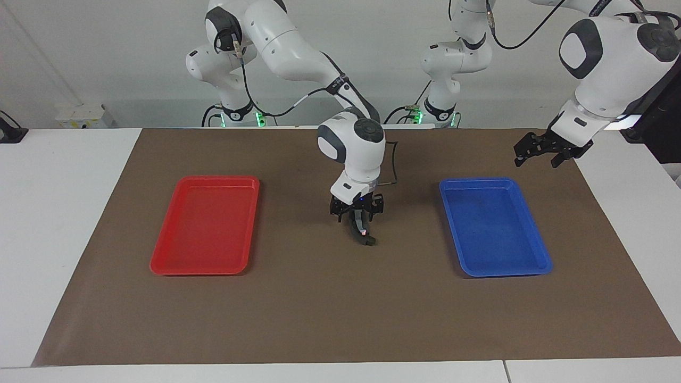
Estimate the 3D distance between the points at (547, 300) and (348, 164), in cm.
65.3
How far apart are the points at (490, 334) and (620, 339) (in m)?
0.33
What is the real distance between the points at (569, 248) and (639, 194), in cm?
38.7
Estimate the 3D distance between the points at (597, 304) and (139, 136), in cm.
155.0
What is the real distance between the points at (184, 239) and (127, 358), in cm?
31.9
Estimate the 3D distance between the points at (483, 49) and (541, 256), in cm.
68.7
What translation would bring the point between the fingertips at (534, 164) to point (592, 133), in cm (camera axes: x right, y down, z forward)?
-1.6, -4.0, -20.5
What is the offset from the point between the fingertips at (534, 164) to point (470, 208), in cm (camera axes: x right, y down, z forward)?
-5.9, 12.0, 24.6
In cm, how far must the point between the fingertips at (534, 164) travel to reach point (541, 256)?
30.9
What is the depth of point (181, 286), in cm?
88.1
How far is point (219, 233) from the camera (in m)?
0.97
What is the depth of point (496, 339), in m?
0.82
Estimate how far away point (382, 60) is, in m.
1.71
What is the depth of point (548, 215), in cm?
104.0
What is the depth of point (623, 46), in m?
0.52
